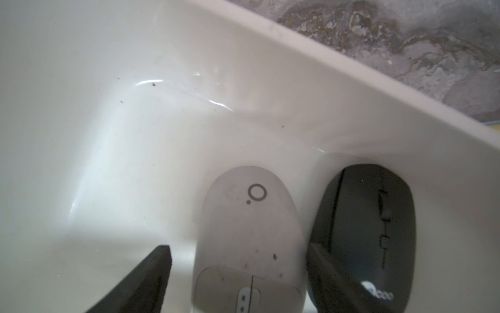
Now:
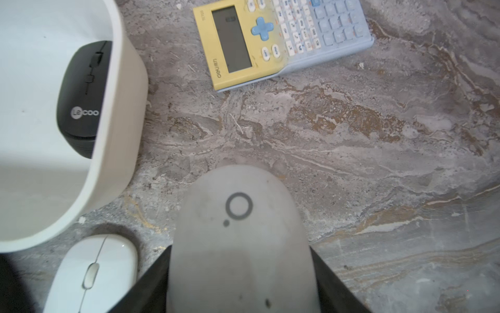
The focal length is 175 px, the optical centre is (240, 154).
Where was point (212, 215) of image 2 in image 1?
moved
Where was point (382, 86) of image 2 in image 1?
out of view
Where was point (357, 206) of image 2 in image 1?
out of view
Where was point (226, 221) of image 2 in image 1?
moved
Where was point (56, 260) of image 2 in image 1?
out of view
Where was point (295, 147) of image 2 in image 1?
out of view
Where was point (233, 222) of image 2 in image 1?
moved
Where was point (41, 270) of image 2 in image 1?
out of view
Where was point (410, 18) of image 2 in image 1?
out of view
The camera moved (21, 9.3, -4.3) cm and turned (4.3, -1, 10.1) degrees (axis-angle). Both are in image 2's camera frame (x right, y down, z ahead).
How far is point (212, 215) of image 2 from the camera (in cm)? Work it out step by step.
Match in image 1: it moved, so can't triangulate
Estimated depth ≈ 7.1 cm
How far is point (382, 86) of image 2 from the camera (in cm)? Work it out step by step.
Match in image 1: out of view, so can't triangulate
Estimated depth ≈ 18.7 cm
